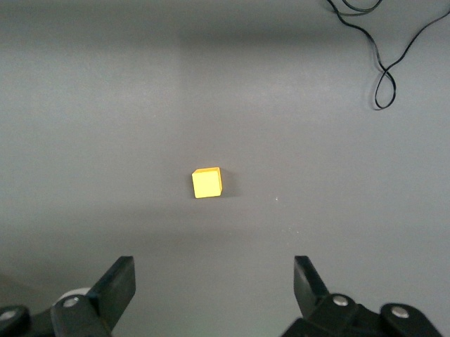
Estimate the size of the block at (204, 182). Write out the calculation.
Actual size ≈ 5.3 cm
Edge pixels: (193, 184), (221, 181)
Size in pixels = sqrt((221 - 193)^2 + (184 - 181)^2) = 28 px
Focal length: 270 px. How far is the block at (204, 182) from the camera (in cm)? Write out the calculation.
Depth = focal length * actual size / size in pixels = 270 * 5.3 / 28 = 51.1 cm
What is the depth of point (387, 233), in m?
0.582
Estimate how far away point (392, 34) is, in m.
0.520
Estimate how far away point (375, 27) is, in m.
0.520
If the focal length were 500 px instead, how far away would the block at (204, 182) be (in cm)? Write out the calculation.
Depth = focal length * actual size / size in pixels = 500 * 5.3 / 28 = 94.6 cm
